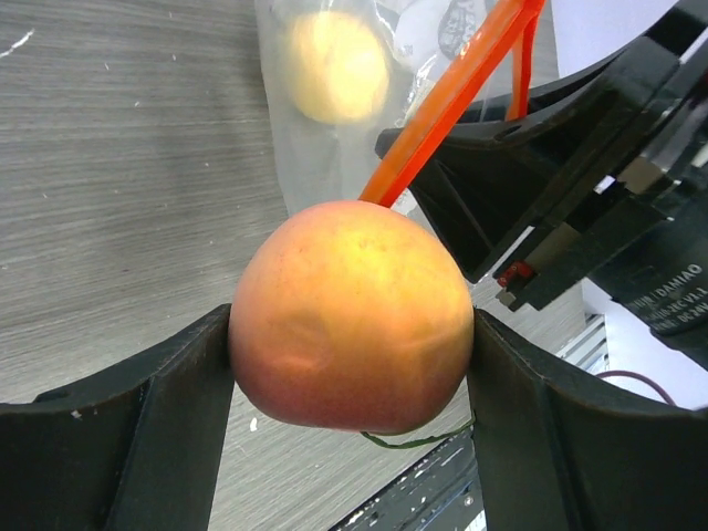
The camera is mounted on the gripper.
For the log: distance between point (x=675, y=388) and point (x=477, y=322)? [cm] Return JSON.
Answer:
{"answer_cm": 77.4}
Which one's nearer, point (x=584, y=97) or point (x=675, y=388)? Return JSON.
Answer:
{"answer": "point (x=584, y=97)"}
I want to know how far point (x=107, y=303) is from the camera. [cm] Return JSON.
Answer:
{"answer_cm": 25.5}
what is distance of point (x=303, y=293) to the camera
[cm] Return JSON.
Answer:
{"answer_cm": 11.1}
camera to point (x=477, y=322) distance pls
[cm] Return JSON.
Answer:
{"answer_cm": 12.9}
